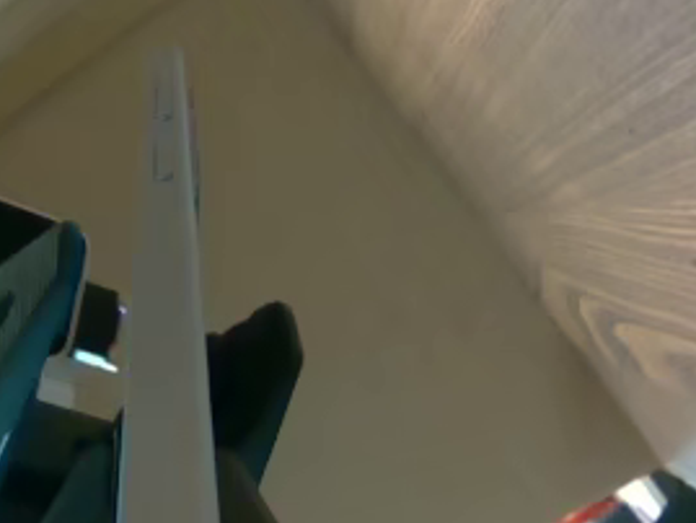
[INFO] the point at x=81, y=115 distance from viewpoint: 870 mm
[INFO] range to the point at x=534, y=37: 411 mm
[INFO] sensor-to-point at x=335, y=519 distance: 858 mm
[INFO] the point at x=37, y=249 depth (from camera): 134 mm
